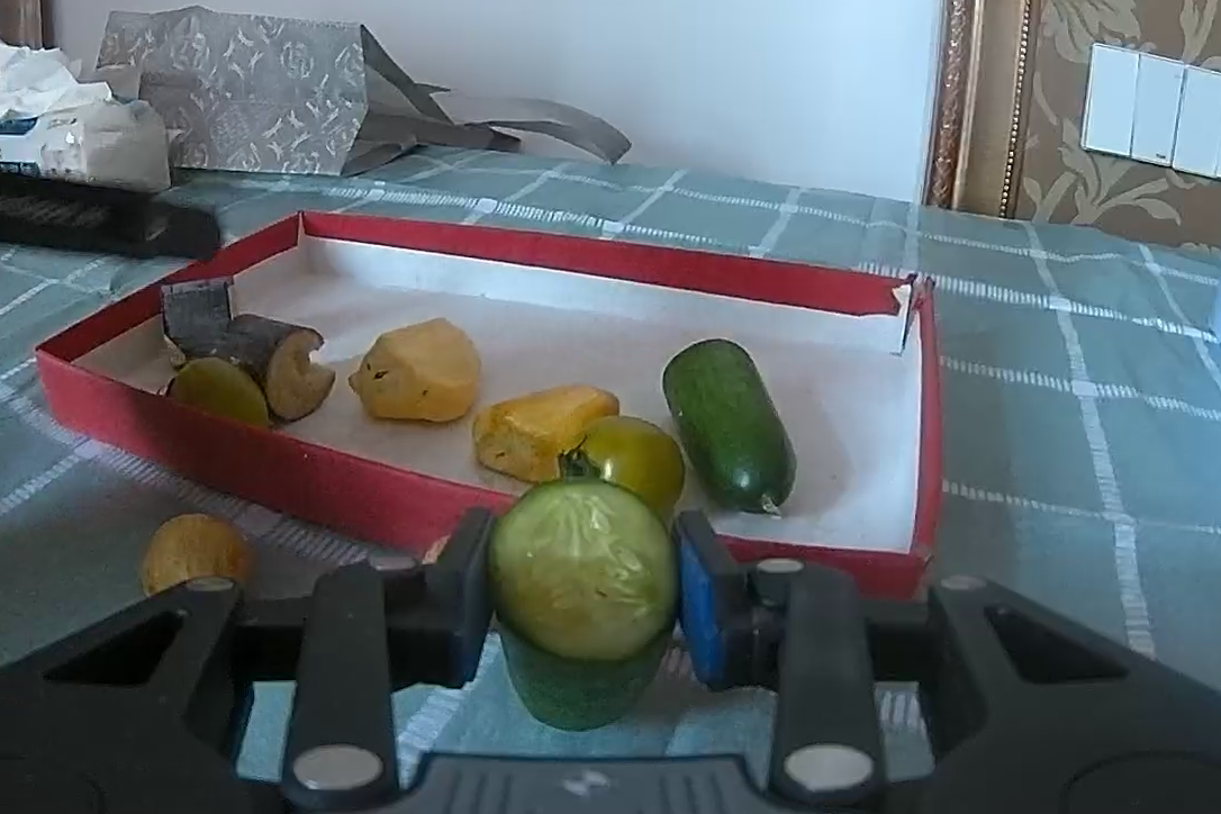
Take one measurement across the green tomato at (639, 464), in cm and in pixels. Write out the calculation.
Physical size: about 3.3 cm
Opposite edges: (578, 439), (684, 483)
Size in pixels = sqrt((684 - 578)^2 + (483 - 439)^2) = 115 px
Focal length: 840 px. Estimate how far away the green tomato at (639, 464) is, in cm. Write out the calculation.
Depth = focal length * physical size / size in pixels = 840 * 3.3 / 115 = 24.1 cm
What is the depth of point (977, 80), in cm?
61.0
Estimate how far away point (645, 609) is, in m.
0.12
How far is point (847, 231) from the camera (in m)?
0.53
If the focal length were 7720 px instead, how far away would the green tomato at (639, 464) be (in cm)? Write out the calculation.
Depth = focal length * physical size / size in pixels = 7720 * 3.3 / 115 = 221.5 cm
